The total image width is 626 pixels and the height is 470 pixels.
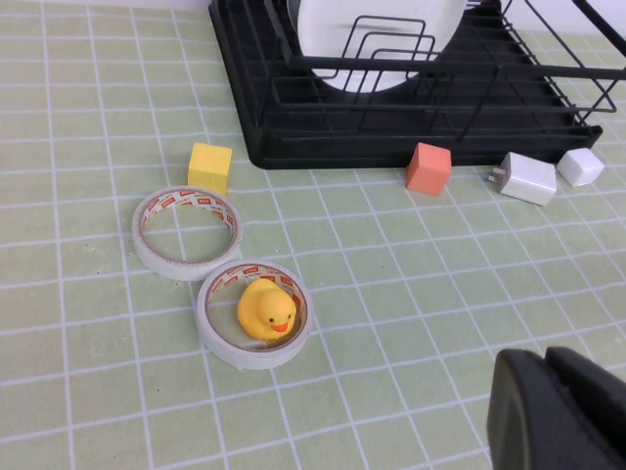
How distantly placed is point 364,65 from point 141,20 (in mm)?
325

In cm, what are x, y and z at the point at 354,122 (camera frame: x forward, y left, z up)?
(63.6, -4.8, 13.0)

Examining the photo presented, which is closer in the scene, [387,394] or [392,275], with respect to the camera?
[387,394]

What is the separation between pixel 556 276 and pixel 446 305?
0.136 metres

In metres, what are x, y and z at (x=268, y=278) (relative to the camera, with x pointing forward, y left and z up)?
(0.501, 0.035, -0.030)

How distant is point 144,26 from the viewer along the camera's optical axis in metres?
0.706

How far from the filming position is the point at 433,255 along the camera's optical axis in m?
0.573

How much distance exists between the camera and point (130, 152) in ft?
1.874

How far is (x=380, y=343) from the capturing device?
1.623 feet

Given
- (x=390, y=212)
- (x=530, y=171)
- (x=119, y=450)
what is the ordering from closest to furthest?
(x=119, y=450) → (x=390, y=212) → (x=530, y=171)

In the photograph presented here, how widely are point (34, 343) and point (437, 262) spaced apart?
35.4 centimetres

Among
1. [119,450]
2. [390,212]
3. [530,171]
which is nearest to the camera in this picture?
[119,450]

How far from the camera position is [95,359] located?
1.419 ft

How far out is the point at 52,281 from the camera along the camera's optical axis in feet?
1.526

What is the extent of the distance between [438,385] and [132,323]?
0.249m

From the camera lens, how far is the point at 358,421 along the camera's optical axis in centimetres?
44.6

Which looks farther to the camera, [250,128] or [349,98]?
[349,98]

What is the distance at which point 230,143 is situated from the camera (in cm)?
61.0

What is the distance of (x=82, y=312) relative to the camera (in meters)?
0.454

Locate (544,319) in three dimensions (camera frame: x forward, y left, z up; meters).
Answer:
(0.555, -0.218, -0.071)

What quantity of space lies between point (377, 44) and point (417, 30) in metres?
0.051

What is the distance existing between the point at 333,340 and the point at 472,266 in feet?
0.574

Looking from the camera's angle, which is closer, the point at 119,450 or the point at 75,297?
the point at 119,450
